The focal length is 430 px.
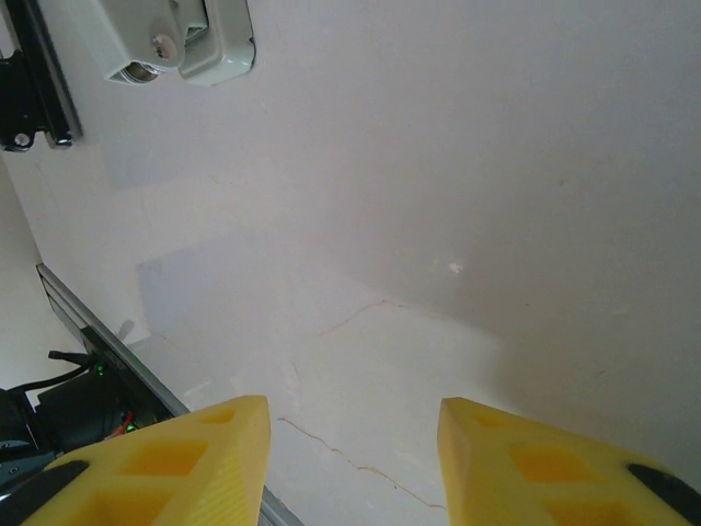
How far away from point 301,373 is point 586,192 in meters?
0.117

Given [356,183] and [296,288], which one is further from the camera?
[296,288]

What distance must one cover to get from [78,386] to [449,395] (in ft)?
1.256

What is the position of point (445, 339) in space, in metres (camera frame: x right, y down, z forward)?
(0.023, 0.018, 0.102)

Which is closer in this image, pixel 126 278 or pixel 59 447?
pixel 126 278

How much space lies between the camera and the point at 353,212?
11.0 centimetres

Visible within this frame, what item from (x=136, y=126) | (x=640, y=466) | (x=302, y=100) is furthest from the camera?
(x=136, y=126)

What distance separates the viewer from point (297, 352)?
0.156 metres

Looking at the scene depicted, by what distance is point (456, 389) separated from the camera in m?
0.105

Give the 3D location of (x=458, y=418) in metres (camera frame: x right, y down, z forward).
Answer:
(0.021, 0.029, 0.080)

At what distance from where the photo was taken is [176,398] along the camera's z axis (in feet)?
0.996

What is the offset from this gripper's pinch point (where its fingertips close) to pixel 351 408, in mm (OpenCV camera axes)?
(0, 14, 48)

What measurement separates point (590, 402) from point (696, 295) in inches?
1.12

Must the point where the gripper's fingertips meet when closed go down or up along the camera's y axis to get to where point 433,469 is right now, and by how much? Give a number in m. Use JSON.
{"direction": "down", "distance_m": 0.025}

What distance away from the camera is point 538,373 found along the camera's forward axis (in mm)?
87

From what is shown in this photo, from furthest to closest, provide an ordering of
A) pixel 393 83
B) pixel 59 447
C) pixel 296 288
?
pixel 59 447 → pixel 296 288 → pixel 393 83

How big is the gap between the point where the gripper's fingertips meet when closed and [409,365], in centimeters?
2.6

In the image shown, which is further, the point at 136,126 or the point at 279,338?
the point at 136,126

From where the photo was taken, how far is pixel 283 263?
142 mm

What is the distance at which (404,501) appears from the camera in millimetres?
139

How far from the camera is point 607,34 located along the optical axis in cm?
6.1

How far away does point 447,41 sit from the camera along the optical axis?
7.7 centimetres

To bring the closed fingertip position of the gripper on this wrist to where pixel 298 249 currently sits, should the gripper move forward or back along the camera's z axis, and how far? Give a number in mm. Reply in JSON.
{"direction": "forward", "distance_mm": 39}

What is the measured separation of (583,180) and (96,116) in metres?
0.236

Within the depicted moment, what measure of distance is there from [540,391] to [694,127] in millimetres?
55

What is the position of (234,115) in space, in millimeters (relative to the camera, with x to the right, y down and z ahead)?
(-35, -46, 133)

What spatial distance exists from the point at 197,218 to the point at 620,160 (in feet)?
0.500
